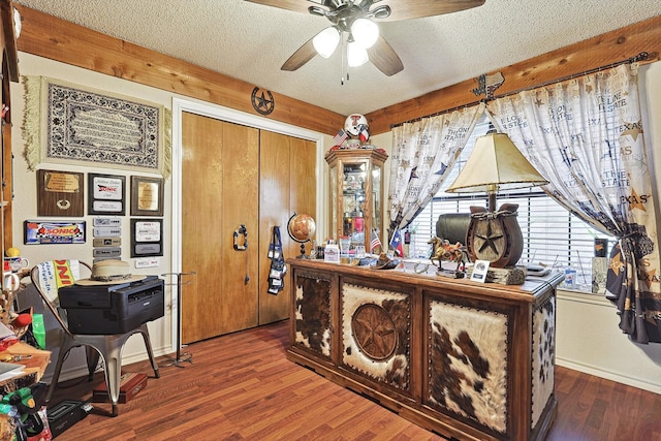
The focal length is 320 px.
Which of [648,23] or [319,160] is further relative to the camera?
[319,160]

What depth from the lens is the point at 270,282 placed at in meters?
3.58

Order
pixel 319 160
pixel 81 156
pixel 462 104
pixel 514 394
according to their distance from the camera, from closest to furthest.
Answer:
pixel 514 394
pixel 81 156
pixel 462 104
pixel 319 160

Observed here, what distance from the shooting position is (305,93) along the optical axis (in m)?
3.69

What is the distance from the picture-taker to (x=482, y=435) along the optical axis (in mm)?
1632

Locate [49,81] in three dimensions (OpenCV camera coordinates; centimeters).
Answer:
(-205, -102, 233)

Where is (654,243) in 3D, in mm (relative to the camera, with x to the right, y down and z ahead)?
(2218, 156, 2191)

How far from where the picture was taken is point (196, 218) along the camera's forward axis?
3113 mm

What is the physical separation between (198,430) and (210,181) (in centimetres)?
215

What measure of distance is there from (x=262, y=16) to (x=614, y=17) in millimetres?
2494

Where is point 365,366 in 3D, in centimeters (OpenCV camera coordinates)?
(24, 99, 218)

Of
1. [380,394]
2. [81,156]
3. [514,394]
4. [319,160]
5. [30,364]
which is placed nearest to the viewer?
[30,364]

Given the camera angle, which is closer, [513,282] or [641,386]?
[513,282]

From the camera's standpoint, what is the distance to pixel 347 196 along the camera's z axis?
12.9ft

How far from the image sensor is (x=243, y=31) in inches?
98.3

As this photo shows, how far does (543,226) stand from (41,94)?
417 cm

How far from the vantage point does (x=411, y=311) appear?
1.92m

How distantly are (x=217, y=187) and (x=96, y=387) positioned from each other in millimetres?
1882

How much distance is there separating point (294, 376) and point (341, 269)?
3.08 ft

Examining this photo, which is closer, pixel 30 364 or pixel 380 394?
pixel 30 364

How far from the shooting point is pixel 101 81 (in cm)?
257

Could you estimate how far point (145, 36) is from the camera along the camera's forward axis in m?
2.59

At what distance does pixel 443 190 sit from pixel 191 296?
2.85m
